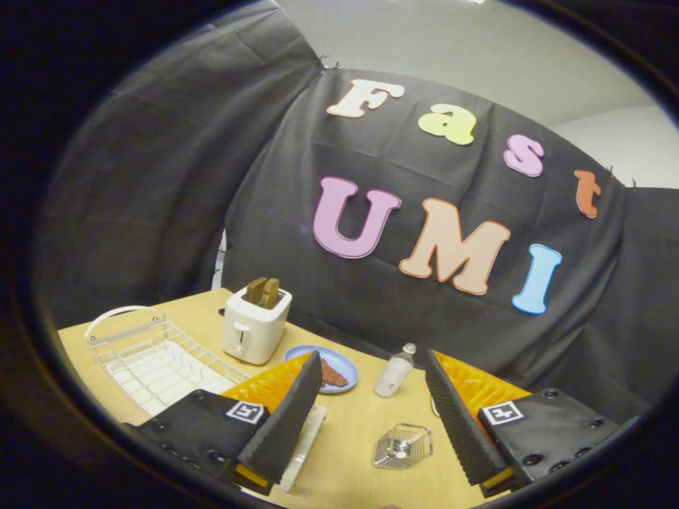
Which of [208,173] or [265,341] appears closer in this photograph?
[265,341]

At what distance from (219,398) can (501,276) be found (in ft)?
2.863

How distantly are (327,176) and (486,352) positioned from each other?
99.9 cm

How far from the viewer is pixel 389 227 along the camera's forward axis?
789 millimetres

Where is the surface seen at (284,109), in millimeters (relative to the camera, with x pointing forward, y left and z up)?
(880, 303, 784)

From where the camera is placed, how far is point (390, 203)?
0.784 meters

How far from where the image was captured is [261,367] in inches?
20.32

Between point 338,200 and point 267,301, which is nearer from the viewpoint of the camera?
point 267,301

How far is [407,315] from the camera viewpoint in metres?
0.776

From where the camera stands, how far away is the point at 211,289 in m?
0.996

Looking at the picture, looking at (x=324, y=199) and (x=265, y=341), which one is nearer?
(x=265, y=341)

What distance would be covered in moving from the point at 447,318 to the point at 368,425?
0.518 m

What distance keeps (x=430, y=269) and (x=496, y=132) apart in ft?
2.397

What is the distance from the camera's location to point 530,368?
61.5 centimetres

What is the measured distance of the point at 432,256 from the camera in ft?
2.457

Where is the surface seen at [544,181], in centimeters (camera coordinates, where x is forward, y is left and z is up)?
(61.1, -79.3, 36.1)

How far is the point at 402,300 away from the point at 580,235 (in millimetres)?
843

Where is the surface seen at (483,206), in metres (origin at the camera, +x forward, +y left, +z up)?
(0.697, -0.504, 0.205)

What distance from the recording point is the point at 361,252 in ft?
2.677

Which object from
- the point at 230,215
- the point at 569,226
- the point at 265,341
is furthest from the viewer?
the point at 230,215

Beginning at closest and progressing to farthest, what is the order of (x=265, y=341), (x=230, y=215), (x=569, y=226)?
(x=265, y=341) < (x=569, y=226) < (x=230, y=215)

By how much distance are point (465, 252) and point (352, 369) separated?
0.573 m

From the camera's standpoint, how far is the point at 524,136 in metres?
0.625
